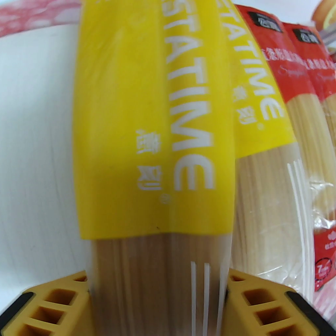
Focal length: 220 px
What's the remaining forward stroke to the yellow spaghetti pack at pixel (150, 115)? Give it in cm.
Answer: 1.5 cm.
